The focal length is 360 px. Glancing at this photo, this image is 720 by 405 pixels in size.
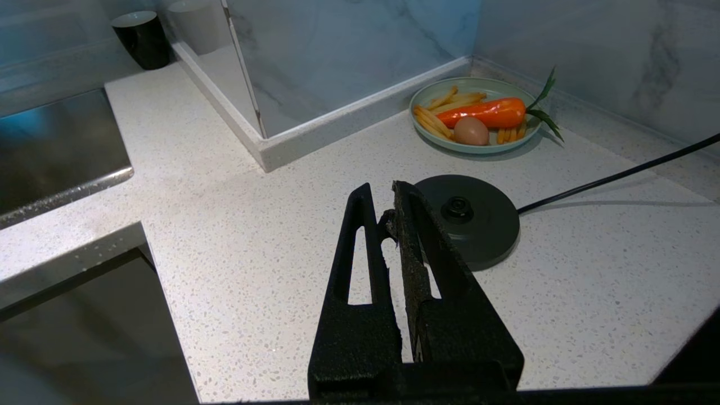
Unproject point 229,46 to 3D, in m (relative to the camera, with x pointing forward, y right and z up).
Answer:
(0.435, -0.160, 0.189)

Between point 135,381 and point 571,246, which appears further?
point 135,381

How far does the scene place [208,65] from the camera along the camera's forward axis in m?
0.591

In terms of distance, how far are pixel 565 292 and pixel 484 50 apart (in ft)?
1.467

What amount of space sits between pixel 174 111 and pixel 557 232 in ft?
2.109

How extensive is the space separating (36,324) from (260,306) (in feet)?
1.161

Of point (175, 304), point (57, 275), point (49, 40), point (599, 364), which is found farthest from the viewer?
point (49, 40)

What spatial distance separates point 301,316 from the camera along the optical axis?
361mm

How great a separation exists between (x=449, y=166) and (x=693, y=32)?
0.973 feet

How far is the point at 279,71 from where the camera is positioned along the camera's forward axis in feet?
1.508

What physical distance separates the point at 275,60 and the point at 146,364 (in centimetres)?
58.9

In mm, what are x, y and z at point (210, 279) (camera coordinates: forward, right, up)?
(400, -167, -83)

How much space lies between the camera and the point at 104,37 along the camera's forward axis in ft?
2.596

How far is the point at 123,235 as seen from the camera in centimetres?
47.2

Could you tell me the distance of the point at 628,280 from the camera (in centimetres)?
36.3

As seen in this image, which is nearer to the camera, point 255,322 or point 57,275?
point 255,322

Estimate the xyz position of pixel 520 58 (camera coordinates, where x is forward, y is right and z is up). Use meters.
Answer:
(0.581, 0.253, 0.234)

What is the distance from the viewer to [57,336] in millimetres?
512

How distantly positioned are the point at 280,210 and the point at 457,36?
0.415 m

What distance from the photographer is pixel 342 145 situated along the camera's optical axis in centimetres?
55.1

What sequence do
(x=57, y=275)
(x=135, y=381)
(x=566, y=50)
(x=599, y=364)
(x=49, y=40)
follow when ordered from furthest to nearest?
(x=49, y=40)
(x=135, y=381)
(x=566, y=50)
(x=57, y=275)
(x=599, y=364)

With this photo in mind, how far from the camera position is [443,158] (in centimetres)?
51.3
